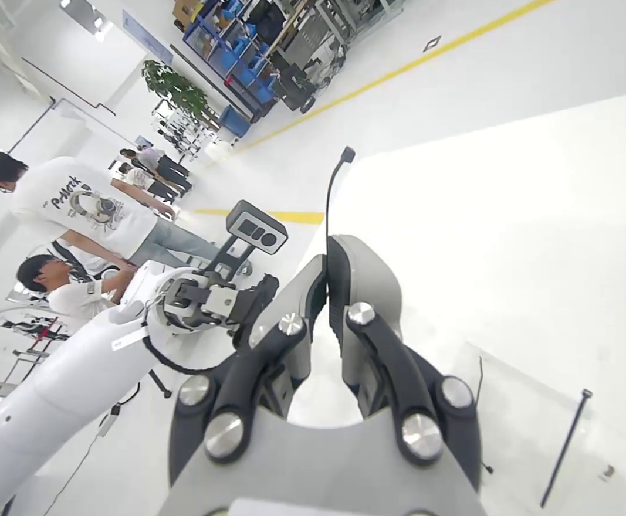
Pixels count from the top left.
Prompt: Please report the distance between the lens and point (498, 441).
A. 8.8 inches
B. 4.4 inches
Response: A

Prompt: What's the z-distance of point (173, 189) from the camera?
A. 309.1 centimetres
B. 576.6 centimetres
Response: B

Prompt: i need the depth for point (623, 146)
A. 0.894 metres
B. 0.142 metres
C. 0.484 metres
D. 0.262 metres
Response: D

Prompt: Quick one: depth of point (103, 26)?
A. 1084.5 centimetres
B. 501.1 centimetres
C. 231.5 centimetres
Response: B

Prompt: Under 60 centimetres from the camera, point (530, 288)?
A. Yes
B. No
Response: A

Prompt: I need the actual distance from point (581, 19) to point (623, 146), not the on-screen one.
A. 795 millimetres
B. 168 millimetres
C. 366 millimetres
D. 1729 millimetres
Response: D

